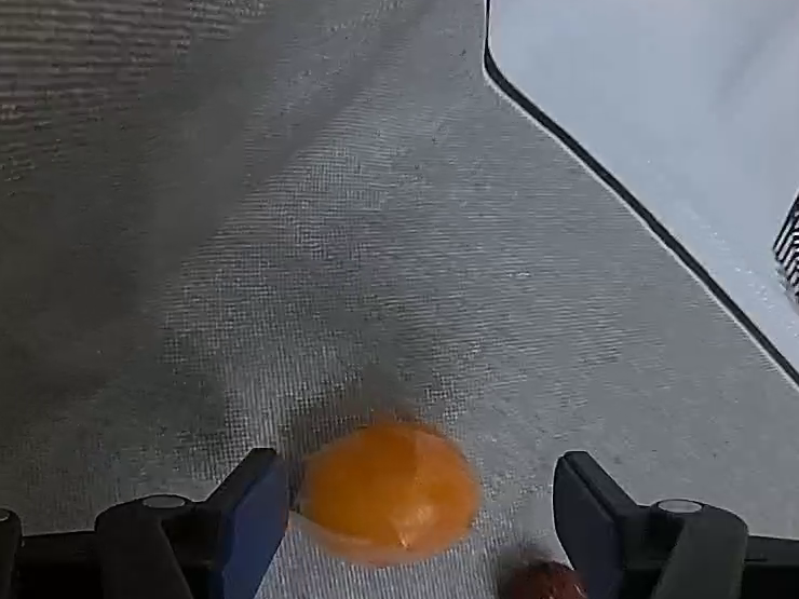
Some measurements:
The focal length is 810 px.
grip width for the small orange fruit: 0.040 m
